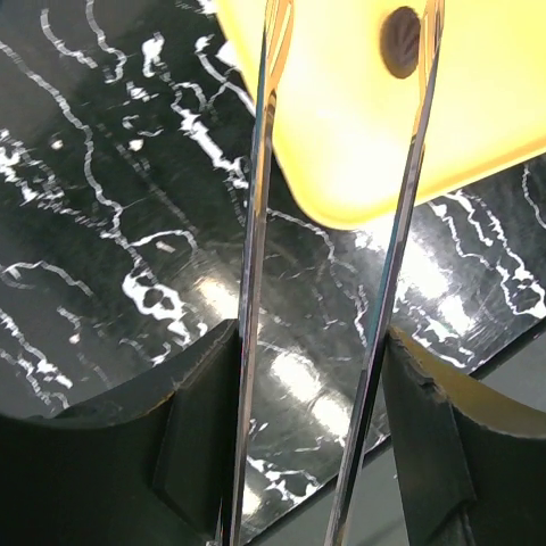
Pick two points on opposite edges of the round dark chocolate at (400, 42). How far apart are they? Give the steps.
Physical size ~ 2.2 cm
Endpoints: (378, 41), (418, 43)
Size in pixels = sqrt((418 - 378)**2 + (43 - 41)**2) = 40 px
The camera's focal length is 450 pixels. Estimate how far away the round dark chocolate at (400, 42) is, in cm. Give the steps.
Distance = focal length * physical size / size in pixels = 450 * 2.2 / 40 = 24.8 cm
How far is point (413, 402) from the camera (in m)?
0.100
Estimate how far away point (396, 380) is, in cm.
12.0
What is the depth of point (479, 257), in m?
0.287
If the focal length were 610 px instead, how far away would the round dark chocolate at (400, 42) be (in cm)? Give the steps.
Distance = focal length * physical size / size in pixels = 610 * 2.2 / 40 = 33.5 cm
